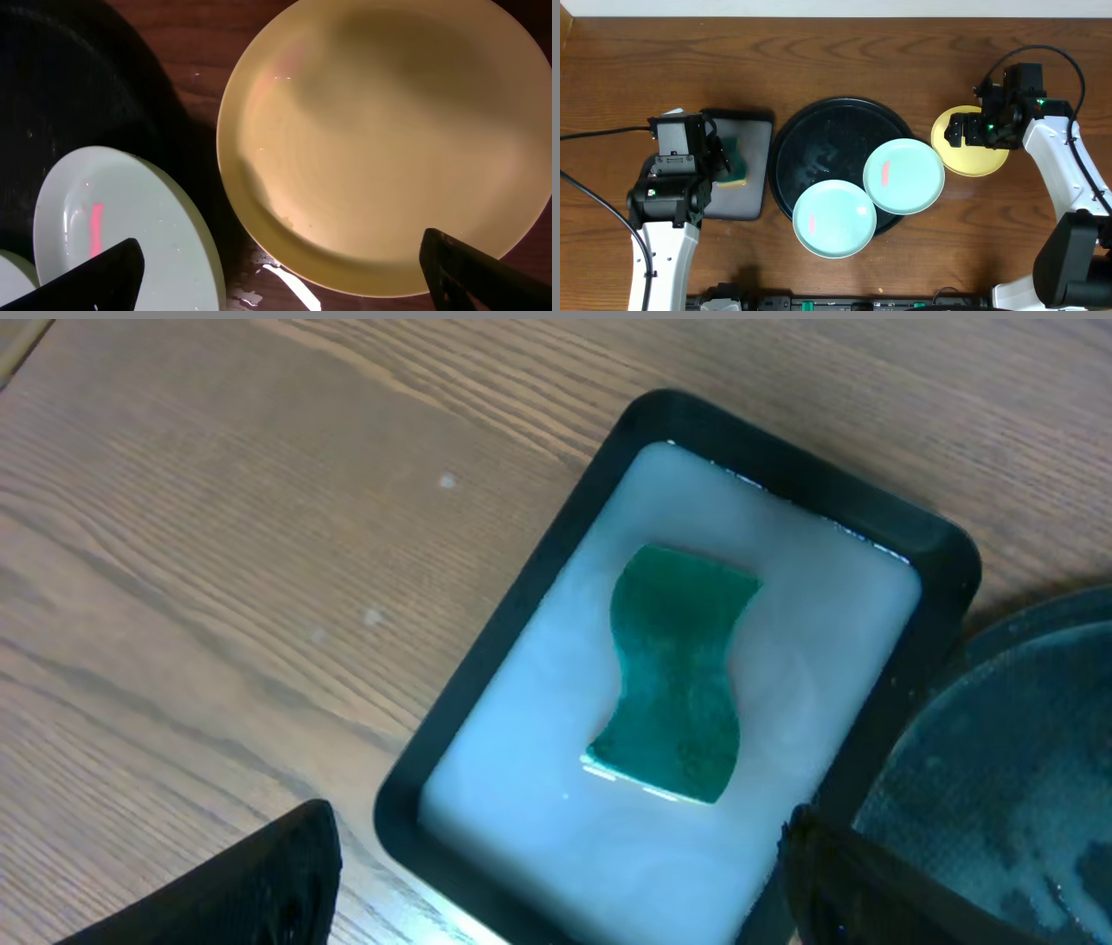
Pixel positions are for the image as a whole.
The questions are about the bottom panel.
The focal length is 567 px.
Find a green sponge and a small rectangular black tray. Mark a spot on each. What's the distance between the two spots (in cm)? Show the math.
Green sponge: pixel (677, 675), depth ≈ 26.9 cm
Small rectangular black tray: pixel (434, 790), depth ≈ 29.4 cm
Gap in the image plane ≈ 13.5 cm
Depth gap = 29.4 - 26.9 = 2.5 cm
Total distance = sqrt(gap in the image plane^2 + depth gap^2) = sqrt(13.5^2 + 2.5^2) = 13.7 cm
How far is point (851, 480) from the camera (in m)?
0.27
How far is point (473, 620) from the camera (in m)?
0.32
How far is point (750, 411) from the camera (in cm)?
32.5
